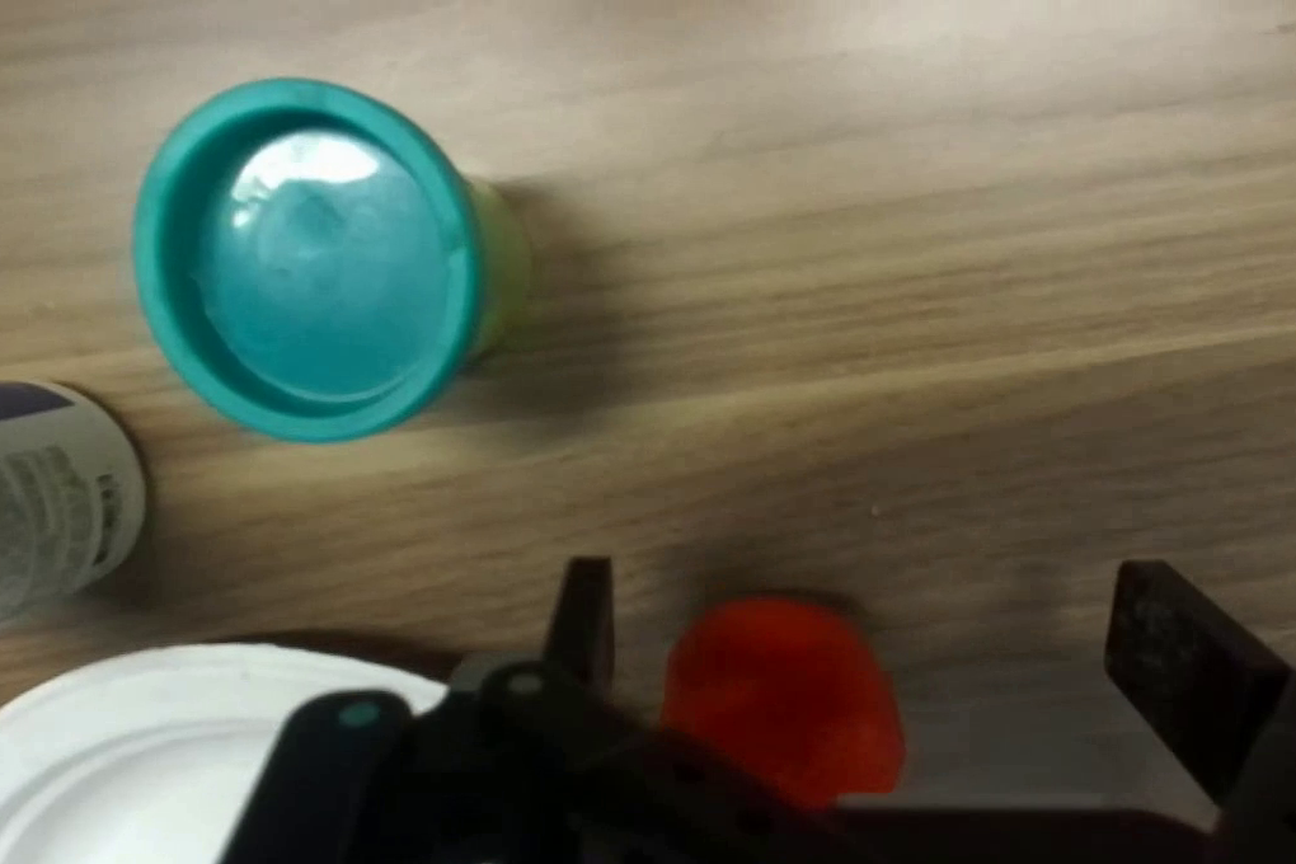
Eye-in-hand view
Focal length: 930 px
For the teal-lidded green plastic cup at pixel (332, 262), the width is 0.05m.
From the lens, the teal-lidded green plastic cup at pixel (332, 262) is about 0.14m away.
